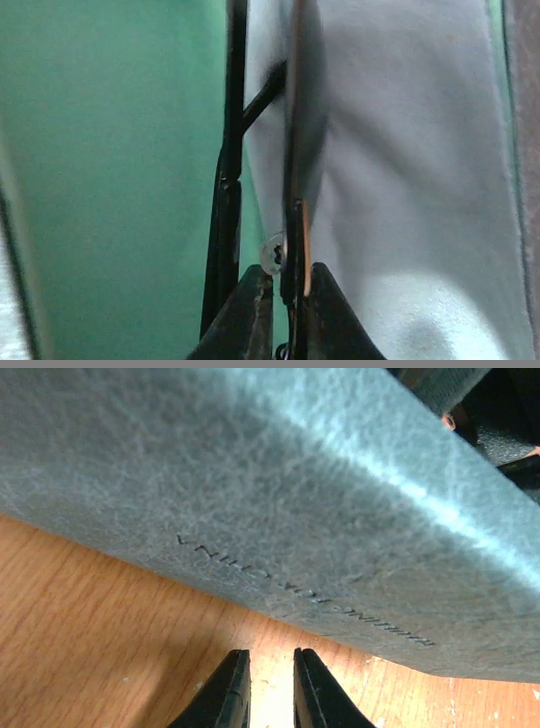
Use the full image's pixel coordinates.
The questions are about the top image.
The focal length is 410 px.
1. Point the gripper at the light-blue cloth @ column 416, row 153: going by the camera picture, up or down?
up
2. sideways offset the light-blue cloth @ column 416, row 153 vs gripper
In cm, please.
right: 3.0 centimetres
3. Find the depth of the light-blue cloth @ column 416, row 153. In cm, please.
9.5 centimetres
